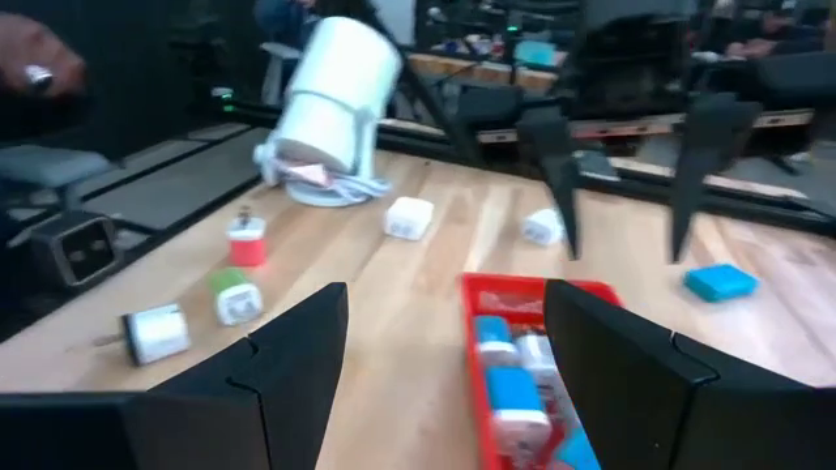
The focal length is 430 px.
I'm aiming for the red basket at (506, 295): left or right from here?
right
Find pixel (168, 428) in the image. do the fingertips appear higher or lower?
higher
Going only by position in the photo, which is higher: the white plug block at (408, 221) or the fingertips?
the white plug block at (408, 221)
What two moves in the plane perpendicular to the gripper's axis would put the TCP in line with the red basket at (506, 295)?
55 mm right, 98 mm down
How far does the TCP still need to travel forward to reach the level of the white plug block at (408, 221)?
322 mm
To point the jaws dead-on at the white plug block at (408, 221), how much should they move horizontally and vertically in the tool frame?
20 mm left, 90 mm down
